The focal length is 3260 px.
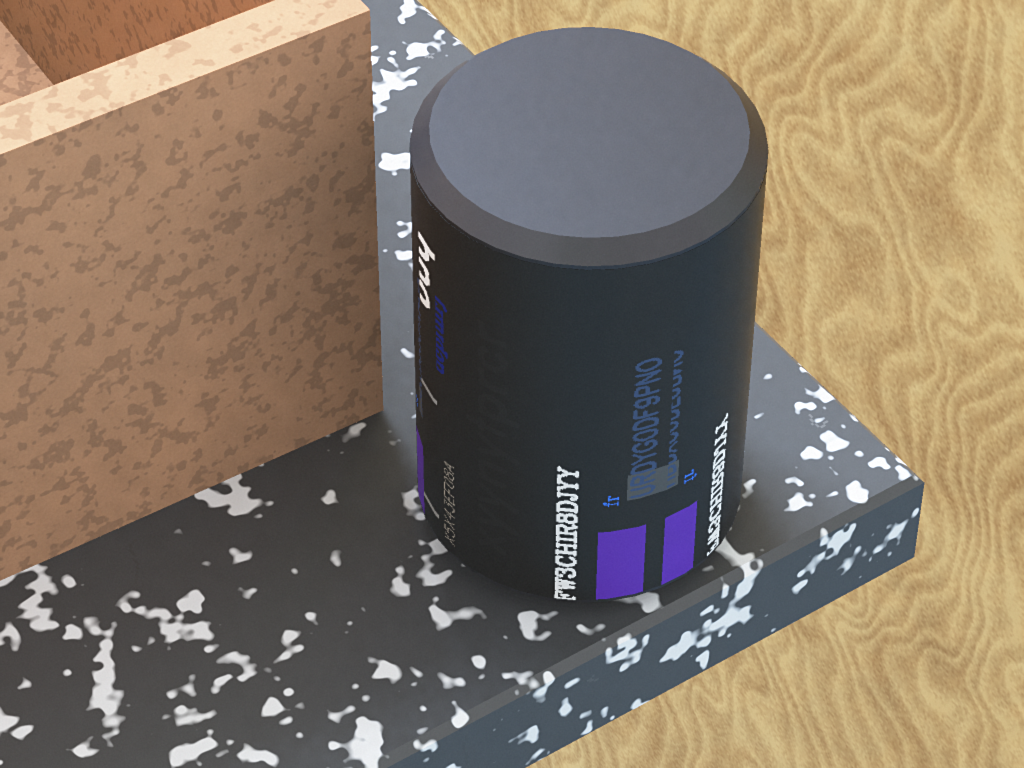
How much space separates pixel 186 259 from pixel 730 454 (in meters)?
0.126

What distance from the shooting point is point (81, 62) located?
81.8cm

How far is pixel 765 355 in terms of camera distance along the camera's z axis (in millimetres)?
781

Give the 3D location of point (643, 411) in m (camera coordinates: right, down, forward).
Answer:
(0.027, 0.006, 0.680)

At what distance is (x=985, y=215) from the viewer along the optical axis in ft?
3.803

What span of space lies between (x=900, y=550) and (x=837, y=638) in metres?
0.626

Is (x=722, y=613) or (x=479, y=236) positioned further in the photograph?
(x=722, y=613)

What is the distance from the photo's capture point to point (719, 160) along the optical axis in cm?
66.4

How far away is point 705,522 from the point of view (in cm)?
72.0

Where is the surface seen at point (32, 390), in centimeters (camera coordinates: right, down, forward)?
(-10.2, 0.1, 69.7)

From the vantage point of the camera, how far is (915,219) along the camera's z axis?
1.200 metres

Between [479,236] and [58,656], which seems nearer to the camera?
[479,236]

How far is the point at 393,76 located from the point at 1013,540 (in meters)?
0.462

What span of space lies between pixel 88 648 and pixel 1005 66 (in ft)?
1.647

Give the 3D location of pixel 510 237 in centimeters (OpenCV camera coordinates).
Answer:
(0.0, -2.9, 65.1)

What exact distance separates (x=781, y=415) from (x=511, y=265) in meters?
0.134

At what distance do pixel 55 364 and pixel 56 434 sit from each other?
21 mm

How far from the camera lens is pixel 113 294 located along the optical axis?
0.693m

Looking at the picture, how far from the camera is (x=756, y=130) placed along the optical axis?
0.674 metres

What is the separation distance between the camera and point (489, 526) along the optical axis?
2.336 feet
